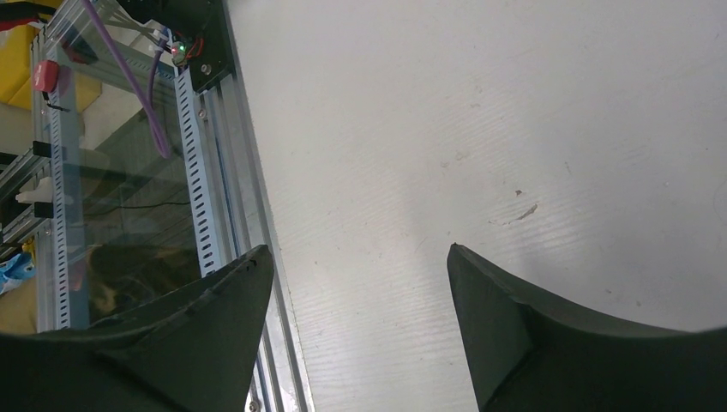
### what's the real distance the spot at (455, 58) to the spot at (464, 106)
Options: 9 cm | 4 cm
4 cm

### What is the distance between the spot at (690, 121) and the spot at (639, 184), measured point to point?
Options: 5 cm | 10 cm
5 cm

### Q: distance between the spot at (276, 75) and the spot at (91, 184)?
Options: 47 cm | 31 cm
47 cm

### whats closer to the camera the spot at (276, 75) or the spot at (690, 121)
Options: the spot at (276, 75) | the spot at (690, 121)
the spot at (690, 121)

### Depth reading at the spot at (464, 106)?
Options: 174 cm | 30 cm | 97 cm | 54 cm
30 cm

